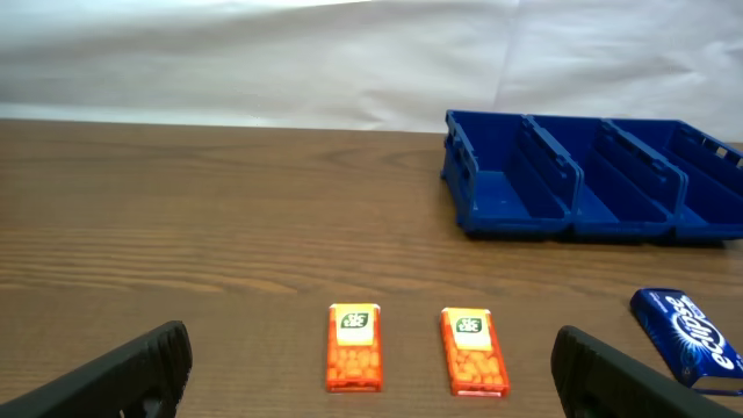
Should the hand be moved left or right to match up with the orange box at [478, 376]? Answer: Right
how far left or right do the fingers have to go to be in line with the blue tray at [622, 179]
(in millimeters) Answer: 267 mm right
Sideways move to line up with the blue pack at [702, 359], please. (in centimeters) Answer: 22.0 cm right
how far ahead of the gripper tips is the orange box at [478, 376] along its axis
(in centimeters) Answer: Approximately 10.7 cm
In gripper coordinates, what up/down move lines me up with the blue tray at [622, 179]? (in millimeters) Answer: 81 mm down
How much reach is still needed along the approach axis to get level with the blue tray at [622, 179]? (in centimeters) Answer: Approximately 33.4 cm
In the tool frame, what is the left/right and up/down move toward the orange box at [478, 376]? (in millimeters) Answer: 70 mm right; 136 mm down
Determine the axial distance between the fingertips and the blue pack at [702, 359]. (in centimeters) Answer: Approximately 12.3 cm
